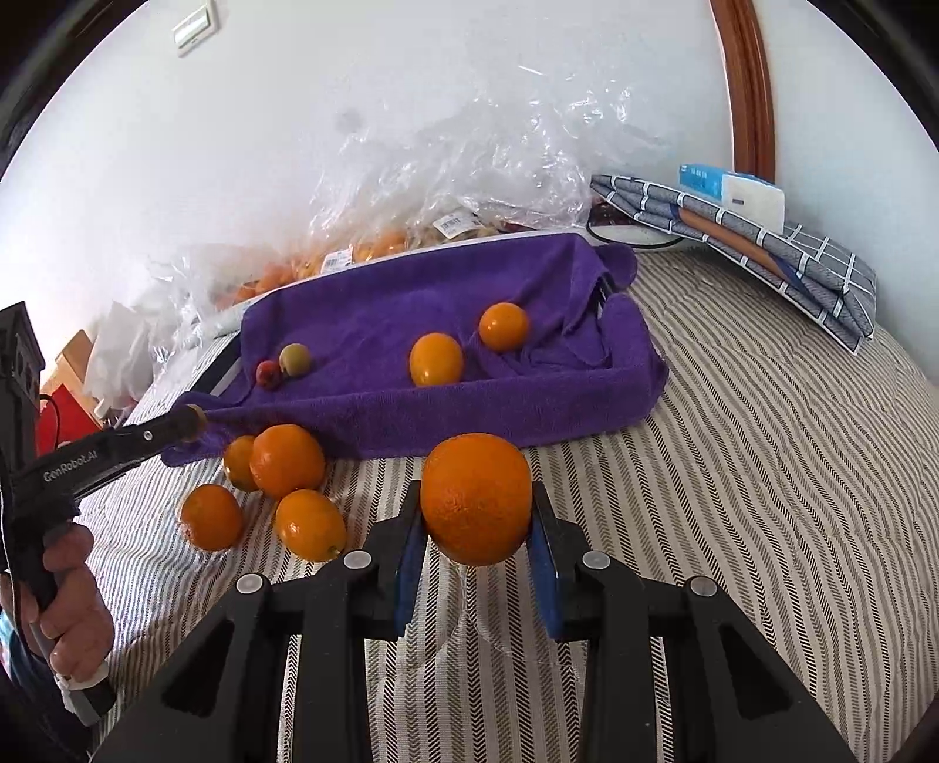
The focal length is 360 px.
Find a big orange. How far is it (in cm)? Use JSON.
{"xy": [477, 499], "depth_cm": 9.6}
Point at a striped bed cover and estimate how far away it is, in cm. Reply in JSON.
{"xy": [763, 470], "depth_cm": 13.3}
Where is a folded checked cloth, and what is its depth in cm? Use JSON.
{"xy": [763, 247], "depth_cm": 20.6}
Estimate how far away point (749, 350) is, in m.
0.195
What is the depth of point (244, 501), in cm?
18.4
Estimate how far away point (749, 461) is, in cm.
13.9
